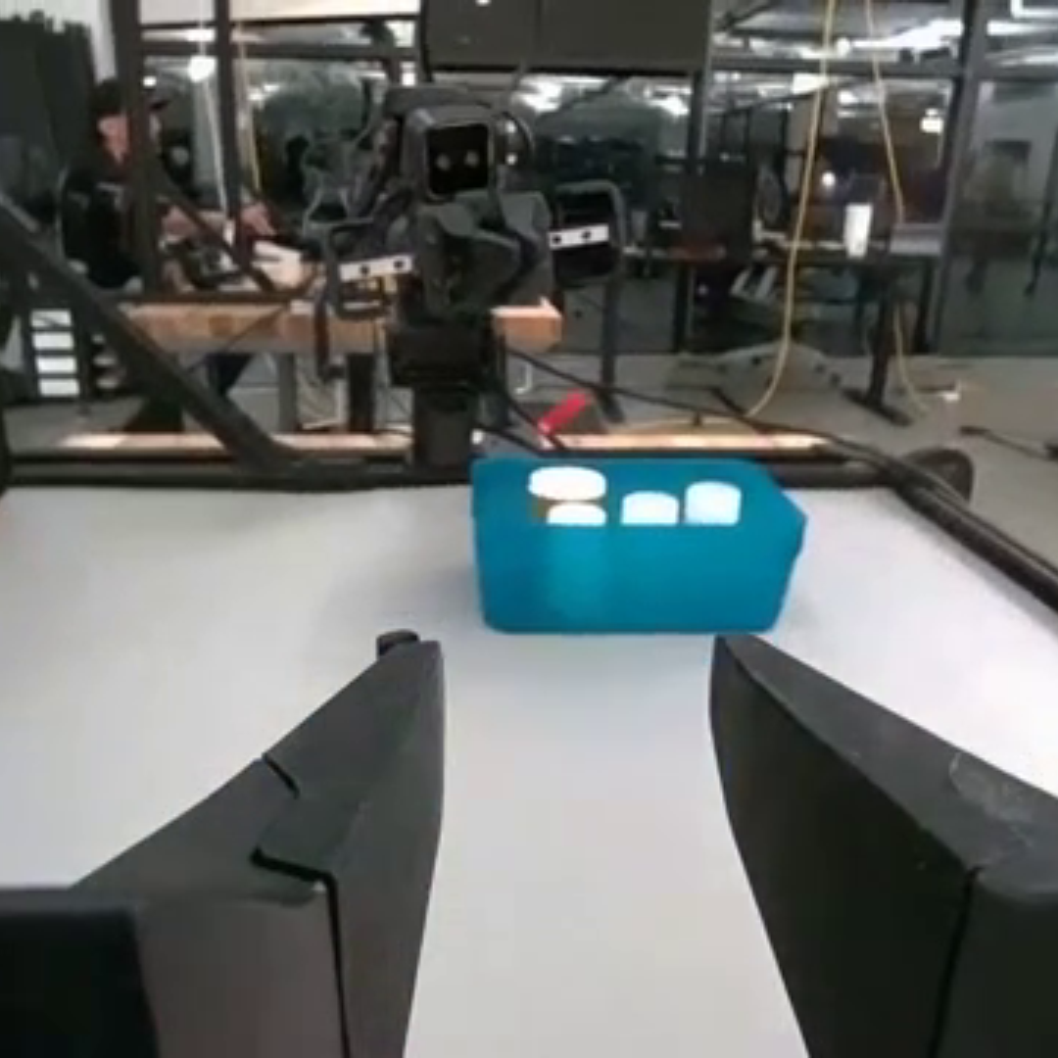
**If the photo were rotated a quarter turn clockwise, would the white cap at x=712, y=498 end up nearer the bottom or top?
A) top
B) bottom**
B) bottom

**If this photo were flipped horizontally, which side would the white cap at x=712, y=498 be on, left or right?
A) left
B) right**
A) left

